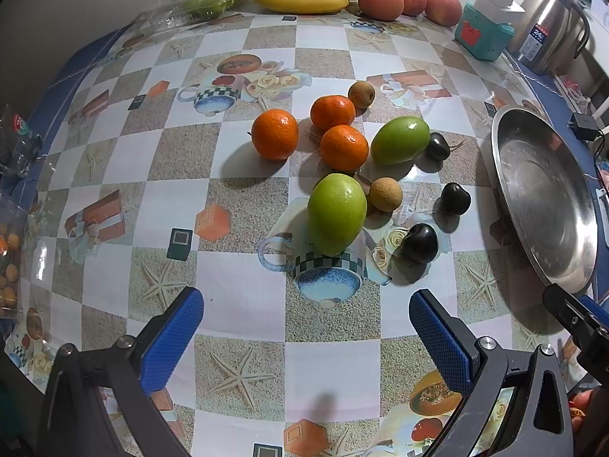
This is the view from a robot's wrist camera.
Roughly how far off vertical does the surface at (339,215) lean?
72°
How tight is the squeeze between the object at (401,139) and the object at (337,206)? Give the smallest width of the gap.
38 mm
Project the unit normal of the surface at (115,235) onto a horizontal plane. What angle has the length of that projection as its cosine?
90°
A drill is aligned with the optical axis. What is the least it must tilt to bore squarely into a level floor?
16°
